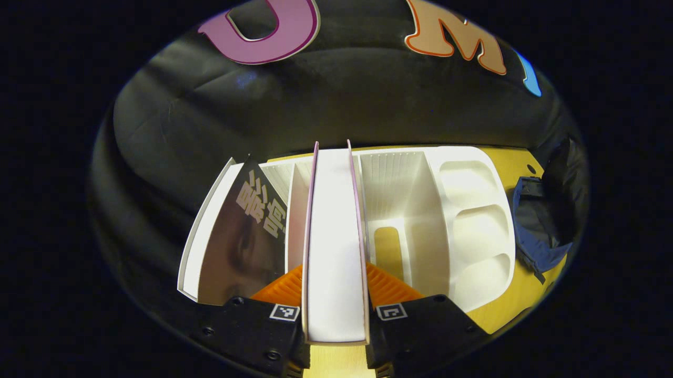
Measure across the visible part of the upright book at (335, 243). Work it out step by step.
True span ≈ 4.3 cm
Opposite edges: (304, 243), (365, 243)
Span in the image = 365 − 304 = 61 px
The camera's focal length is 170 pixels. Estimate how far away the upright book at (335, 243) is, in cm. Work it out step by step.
Distance = focal length × true span / span in the image = 170 × 4.3 / 61 = 12.0 cm
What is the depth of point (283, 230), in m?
0.181
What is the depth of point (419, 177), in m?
0.193
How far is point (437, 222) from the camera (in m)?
0.152
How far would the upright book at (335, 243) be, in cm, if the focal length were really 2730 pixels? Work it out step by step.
Distance = focal length × true span / span in the image = 2730 × 4.3 / 61 = 192.4 cm
